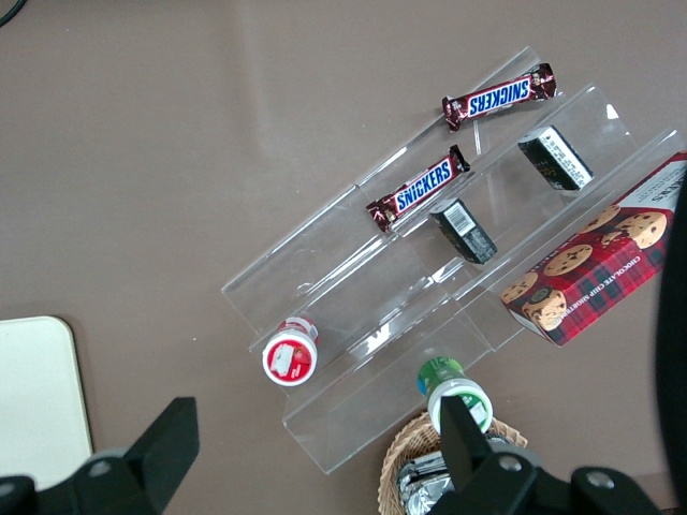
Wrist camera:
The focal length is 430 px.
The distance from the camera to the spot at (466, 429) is 0.12 m.
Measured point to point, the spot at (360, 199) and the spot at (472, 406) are 0.31 m apart.
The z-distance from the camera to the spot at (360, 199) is 0.58 m.
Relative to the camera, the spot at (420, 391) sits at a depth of 0.46 m.
